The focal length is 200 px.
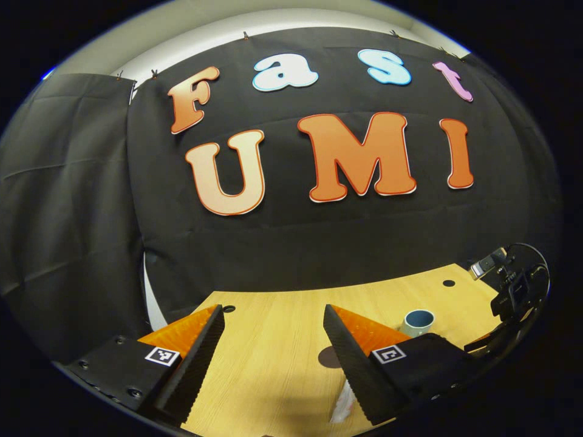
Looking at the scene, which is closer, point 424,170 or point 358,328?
point 358,328

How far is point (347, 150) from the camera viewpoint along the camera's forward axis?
1.740 feet

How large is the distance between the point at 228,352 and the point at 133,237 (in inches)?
24.92

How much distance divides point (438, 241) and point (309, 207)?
1.675 ft

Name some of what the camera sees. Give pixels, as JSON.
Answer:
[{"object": "coaster", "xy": [329, 357]}, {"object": "cup", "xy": [418, 320]}, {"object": "cable", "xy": [547, 271]}, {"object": "toothpaste", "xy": [342, 406]}]

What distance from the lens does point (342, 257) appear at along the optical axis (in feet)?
1.97

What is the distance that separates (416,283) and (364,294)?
7.78 inches

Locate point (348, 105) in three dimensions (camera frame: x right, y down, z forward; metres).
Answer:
(0.195, -0.410, 0.510)

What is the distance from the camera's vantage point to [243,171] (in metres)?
0.58

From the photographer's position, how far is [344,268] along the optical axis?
607 millimetres

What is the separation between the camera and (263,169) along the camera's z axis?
22.74 inches

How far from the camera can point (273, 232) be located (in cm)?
61.0

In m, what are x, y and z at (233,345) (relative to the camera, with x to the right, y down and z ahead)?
(-0.126, 0.338, 0.347)

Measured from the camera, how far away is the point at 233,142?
56.8 centimetres

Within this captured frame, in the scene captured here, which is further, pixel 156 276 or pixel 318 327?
pixel 156 276

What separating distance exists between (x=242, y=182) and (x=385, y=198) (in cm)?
45.6

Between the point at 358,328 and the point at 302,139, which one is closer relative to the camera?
the point at 358,328

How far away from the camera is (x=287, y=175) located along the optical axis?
574mm
